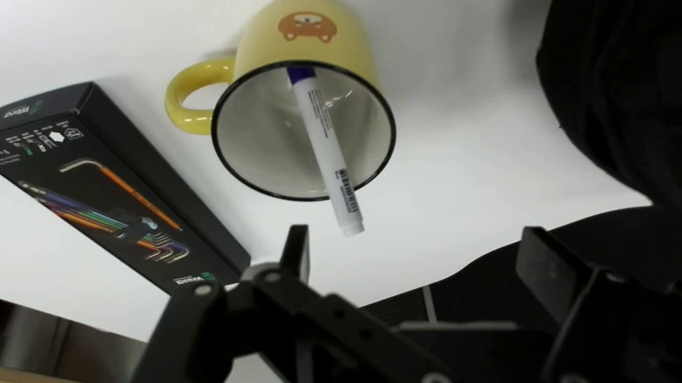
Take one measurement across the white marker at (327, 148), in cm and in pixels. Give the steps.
True span ~ 1.5 cm
Opposite edges: (314, 153), (339, 145)
Apparent span = sqrt((339 - 314)**2 + (153 - 145)**2) = 26 px
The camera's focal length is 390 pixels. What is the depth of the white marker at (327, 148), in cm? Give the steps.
Depth = focal length * true span / apparent span = 390 * 1.5 / 26 = 22.5 cm
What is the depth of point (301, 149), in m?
0.265
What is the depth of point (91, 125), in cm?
26.0
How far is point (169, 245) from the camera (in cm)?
36.7
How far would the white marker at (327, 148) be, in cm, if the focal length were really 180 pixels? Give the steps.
Depth = focal length * true span / apparent span = 180 * 1.5 / 26 = 10.4 cm
